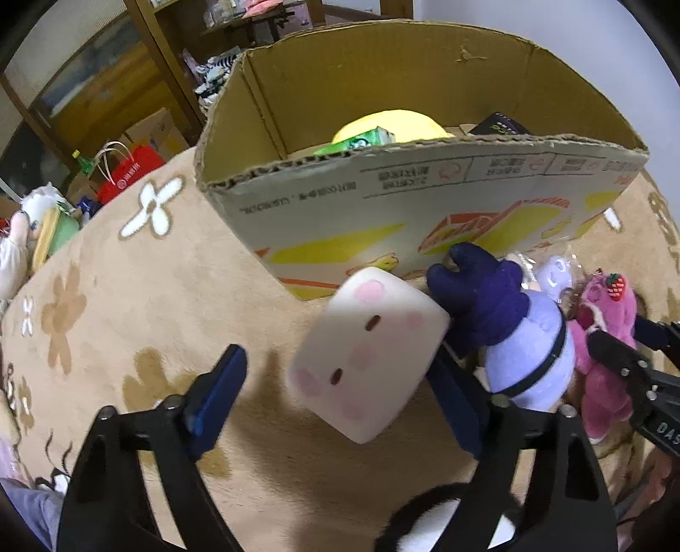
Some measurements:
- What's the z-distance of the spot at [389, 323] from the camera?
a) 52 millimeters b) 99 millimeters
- b)
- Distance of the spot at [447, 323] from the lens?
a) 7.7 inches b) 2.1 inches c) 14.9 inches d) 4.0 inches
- d)
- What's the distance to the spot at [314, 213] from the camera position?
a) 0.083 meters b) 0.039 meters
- a)
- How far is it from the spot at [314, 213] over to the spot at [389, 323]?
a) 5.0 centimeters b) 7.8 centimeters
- a)
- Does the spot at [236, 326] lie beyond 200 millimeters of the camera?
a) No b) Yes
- a)
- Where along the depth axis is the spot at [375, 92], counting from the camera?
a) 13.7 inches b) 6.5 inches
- b)
